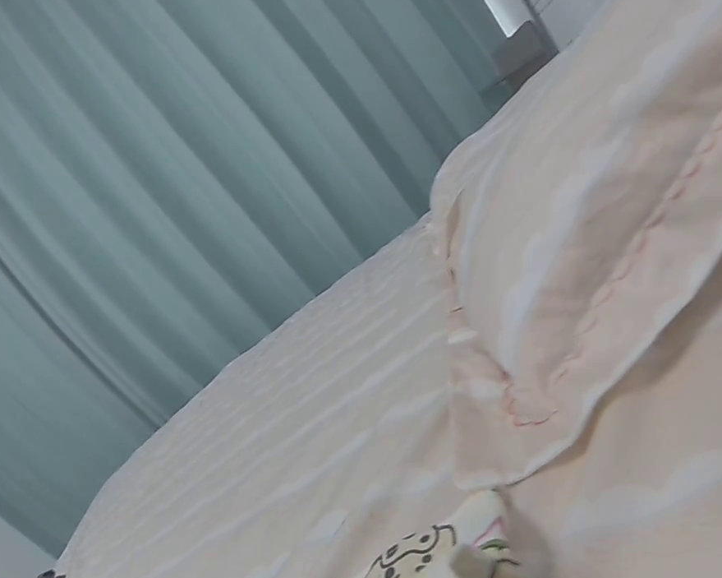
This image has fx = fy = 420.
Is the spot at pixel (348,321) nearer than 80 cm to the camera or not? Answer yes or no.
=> Yes
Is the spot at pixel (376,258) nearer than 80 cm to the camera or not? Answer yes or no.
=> No
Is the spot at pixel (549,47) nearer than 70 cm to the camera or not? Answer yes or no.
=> No
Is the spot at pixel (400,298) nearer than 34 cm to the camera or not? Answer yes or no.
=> No
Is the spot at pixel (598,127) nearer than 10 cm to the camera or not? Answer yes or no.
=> No
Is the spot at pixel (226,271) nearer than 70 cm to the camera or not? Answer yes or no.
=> No
